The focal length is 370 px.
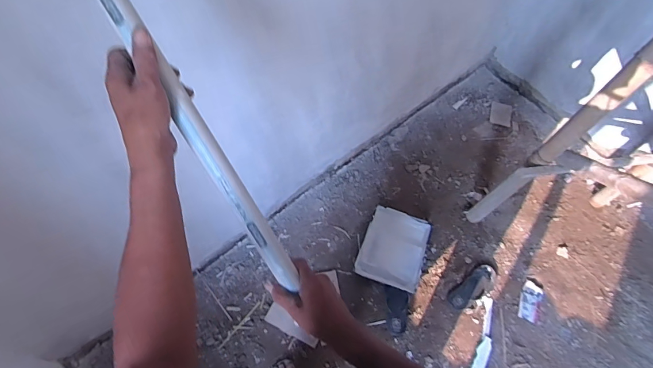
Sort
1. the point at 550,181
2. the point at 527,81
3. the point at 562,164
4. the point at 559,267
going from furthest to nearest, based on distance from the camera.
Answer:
the point at 527,81 → the point at 550,181 → the point at 559,267 → the point at 562,164

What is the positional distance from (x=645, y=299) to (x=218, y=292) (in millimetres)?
1834

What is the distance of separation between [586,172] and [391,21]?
32.31 inches

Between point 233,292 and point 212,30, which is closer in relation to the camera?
point 212,30

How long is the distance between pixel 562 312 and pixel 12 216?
1939 mm

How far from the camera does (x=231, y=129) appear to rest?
1.107m

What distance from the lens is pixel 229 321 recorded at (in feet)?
4.807

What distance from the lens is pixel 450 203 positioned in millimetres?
1804

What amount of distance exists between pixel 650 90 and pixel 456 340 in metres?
1.395

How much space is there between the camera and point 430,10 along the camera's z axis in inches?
54.62

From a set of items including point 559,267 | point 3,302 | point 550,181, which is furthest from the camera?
point 550,181

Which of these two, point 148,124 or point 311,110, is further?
point 311,110

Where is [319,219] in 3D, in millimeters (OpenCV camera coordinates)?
(-31, 169, 1739)

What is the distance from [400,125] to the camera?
2.037 m

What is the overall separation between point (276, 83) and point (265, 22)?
8.99 inches

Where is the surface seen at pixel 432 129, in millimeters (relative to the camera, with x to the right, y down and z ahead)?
(598, -310, 2079)

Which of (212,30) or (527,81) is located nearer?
(212,30)

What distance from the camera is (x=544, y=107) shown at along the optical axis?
2110 millimetres

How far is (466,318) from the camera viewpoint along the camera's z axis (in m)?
1.518

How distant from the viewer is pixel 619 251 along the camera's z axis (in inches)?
68.04

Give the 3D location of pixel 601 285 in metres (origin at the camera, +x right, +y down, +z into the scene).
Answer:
(1.222, 0.451, 1.638)

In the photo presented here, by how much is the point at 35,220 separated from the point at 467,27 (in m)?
1.823

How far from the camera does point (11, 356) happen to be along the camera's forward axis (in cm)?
94.3
